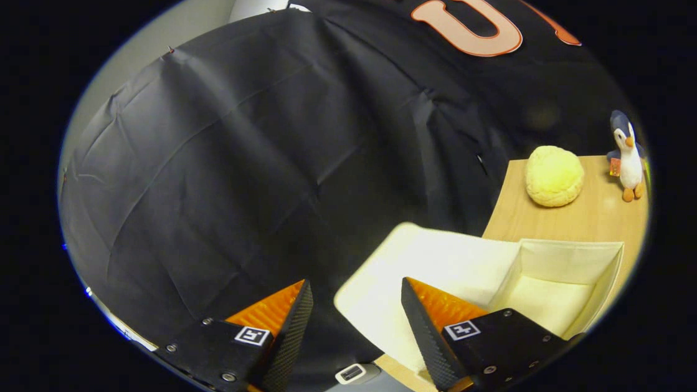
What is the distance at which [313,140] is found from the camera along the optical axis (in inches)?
22.74

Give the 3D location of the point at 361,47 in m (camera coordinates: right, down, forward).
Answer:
(0.048, -0.706, 0.630)

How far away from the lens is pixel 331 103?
24.14 inches

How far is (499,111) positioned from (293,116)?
736 mm

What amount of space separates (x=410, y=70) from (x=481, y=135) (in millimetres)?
421

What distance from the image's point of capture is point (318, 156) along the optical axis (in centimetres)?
58.1

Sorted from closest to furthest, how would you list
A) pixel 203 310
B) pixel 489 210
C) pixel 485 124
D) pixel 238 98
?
pixel 203 310 → pixel 238 98 → pixel 485 124 → pixel 489 210

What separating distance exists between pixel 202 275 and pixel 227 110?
0.523 meters

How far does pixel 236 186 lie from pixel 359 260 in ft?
1.441

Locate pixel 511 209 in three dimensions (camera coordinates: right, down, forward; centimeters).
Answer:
(43.0, 3.8, 41.6)

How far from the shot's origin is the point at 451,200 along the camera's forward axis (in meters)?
0.828

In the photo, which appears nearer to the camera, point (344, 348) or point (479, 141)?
point (344, 348)

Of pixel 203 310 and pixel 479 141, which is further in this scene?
pixel 479 141

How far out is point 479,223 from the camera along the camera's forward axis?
86.9 centimetres

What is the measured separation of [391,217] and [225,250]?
0.531 meters

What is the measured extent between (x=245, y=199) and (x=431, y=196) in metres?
0.713

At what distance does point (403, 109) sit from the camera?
0.713 m

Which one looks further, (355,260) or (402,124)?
(402,124)

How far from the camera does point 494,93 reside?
496 mm

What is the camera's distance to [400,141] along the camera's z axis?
751mm

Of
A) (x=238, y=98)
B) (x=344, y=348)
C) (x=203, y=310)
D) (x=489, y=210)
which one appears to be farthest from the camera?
(x=489, y=210)

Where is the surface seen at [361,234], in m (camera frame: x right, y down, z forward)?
(0.041, 0.139, 0.628)

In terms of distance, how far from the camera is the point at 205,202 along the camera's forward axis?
1.398 ft
